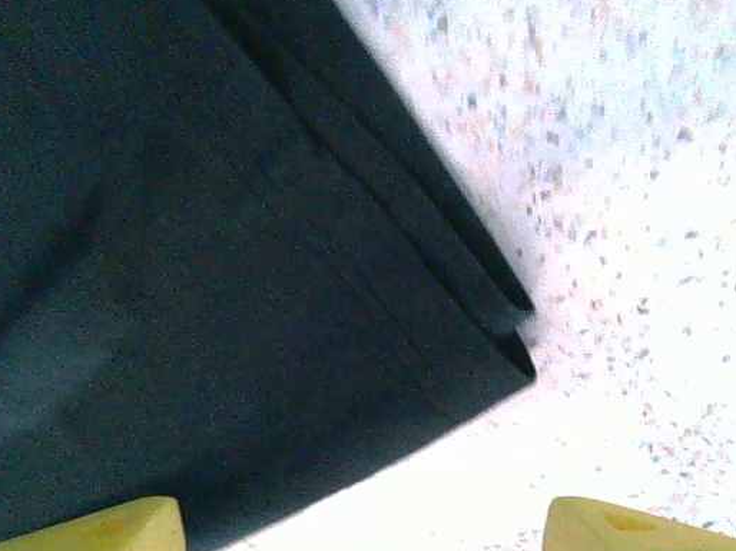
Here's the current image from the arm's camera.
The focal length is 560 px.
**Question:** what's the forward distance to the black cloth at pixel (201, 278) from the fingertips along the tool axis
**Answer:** approximately 99 mm

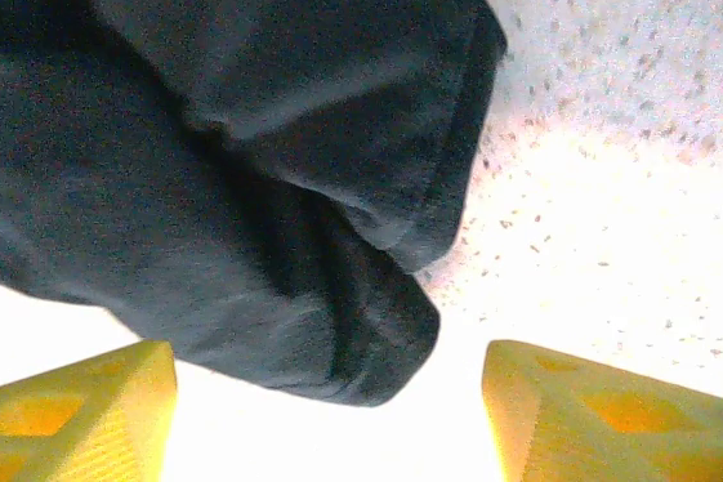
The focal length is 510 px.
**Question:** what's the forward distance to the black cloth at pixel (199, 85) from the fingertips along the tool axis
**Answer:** approximately 61 mm

